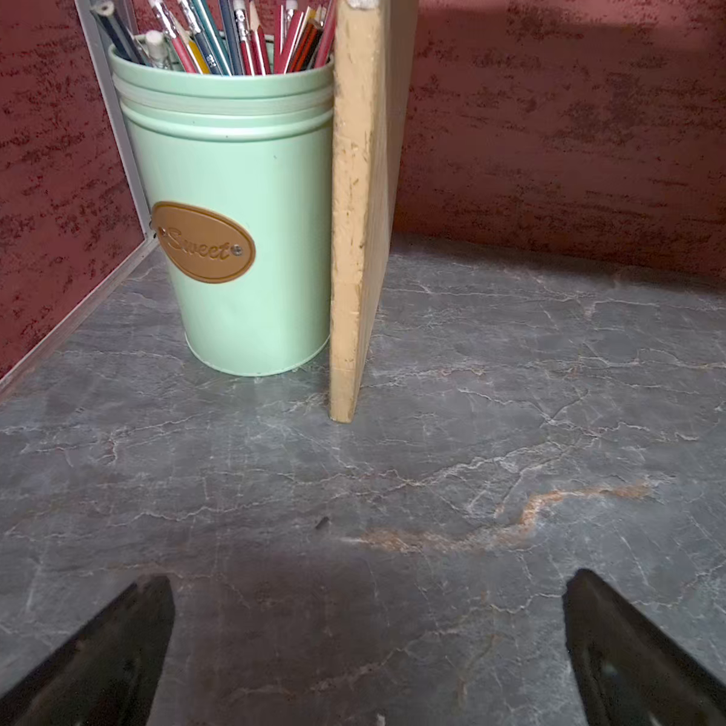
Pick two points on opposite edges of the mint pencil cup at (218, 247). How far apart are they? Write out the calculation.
Physical size: about 15.5 cm
Edges: (216, 369), (221, 75)
Size in the image = sqrt((221 - 216)^2 + (369 - 75)^2) = 294 px
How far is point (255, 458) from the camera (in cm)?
22.3
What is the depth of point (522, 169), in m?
0.390
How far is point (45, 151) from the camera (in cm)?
31.8
